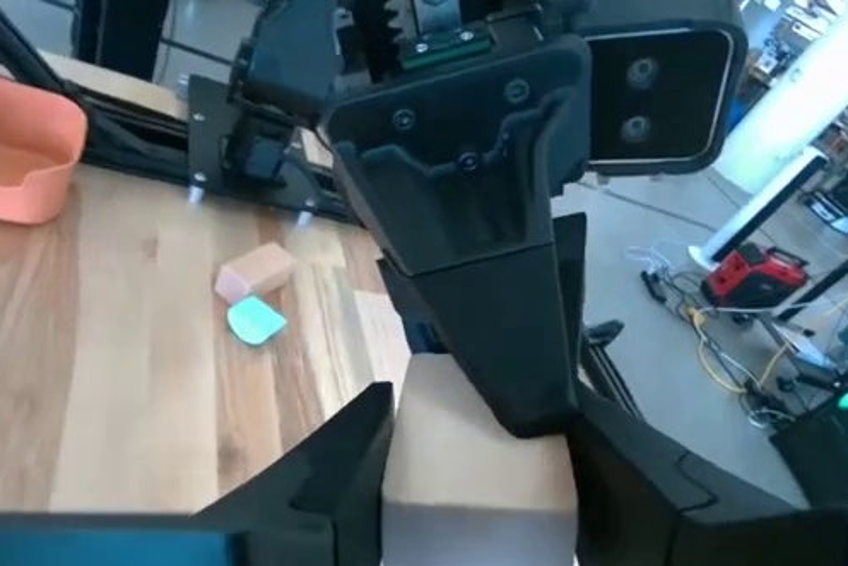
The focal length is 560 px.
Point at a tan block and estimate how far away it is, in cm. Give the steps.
Position in the image: (257, 272)
Opposite edges: (216, 291), (292, 256)
Span in the image = √((292 − 216)² + (291 − 256)²) = 84 px
Real span ≈ 7.1 cm
Distance from the camera = focal length × real span / span in the image = 560 × 7.1 / 84 = 47.3 cm
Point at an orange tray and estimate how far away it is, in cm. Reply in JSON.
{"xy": [5, 129], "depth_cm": 42.8}
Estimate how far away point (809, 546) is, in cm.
4.3
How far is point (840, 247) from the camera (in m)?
3.75
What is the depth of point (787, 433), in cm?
245.8
